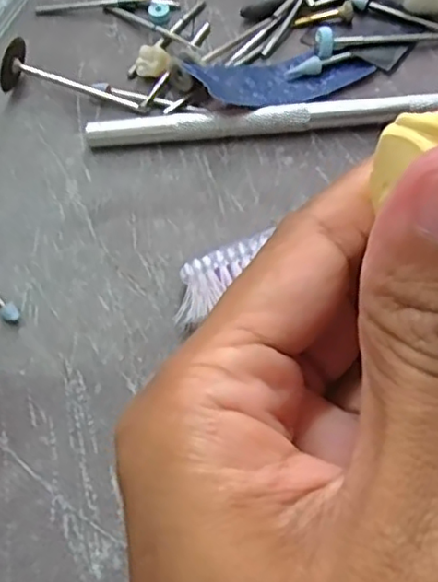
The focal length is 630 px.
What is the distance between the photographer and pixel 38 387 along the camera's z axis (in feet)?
0.523

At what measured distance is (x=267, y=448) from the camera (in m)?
0.101

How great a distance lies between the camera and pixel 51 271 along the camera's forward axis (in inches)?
6.80

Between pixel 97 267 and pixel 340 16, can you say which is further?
pixel 340 16

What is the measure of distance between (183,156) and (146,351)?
2.46 inches

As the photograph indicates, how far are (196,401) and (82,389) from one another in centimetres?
6.6

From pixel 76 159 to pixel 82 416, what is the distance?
0.256 ft

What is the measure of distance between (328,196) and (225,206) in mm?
65

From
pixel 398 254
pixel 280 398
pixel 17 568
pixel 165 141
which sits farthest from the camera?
pixel 165 141

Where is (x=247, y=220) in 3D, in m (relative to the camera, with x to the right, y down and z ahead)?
(0.008, -0.020, 0.179)

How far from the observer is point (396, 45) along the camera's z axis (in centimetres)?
20.3

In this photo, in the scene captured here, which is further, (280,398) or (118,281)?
(118,281)

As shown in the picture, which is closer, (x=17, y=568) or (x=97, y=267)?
(x=17, y=568)

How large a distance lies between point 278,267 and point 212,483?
3.9 centimetres

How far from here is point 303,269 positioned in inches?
4.46

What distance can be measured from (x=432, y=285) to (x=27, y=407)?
10.8 centimetres

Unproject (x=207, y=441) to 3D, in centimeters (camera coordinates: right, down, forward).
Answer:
(-0.2, 2.3, 9.8)

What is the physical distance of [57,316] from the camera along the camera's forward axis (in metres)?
0.167

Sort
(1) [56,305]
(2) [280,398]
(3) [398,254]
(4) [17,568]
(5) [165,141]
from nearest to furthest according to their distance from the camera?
(3) [398,254], (2) [280,398], (4) [17,568], (1) [56,305], (5) [165,141]

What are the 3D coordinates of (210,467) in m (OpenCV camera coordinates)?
(-0.001, 0.026, 0.096)

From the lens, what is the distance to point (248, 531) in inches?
3.55

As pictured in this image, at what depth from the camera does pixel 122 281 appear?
17.1 centimetres

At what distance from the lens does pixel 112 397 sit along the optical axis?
0.520ft
